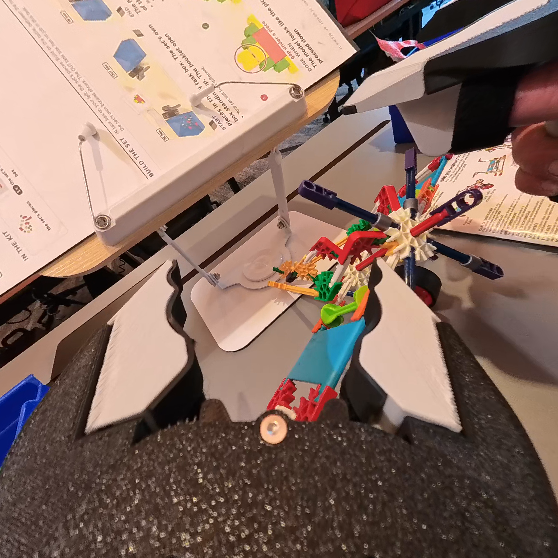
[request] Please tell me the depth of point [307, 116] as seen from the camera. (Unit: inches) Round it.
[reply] 9 inches
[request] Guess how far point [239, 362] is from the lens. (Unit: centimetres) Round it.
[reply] 26 centimetres
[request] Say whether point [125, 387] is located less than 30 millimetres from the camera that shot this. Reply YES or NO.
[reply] NO
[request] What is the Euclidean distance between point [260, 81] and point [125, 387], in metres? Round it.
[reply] 0.26 metres
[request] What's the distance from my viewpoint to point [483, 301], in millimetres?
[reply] 204 millimetres
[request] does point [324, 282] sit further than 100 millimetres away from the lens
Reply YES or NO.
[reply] YES
